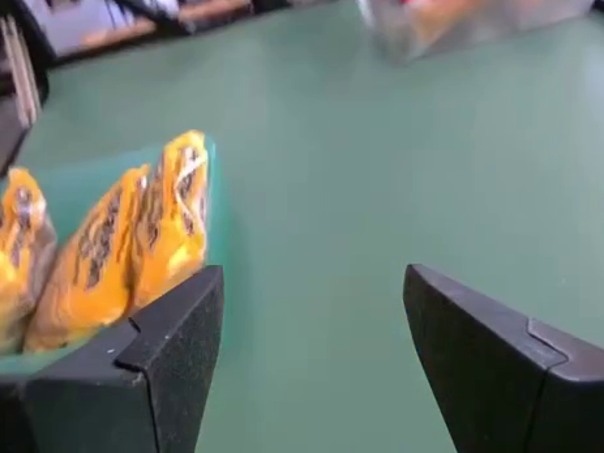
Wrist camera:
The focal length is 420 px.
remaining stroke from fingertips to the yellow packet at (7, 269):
144mm
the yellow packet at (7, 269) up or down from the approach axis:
Down
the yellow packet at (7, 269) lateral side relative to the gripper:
Left
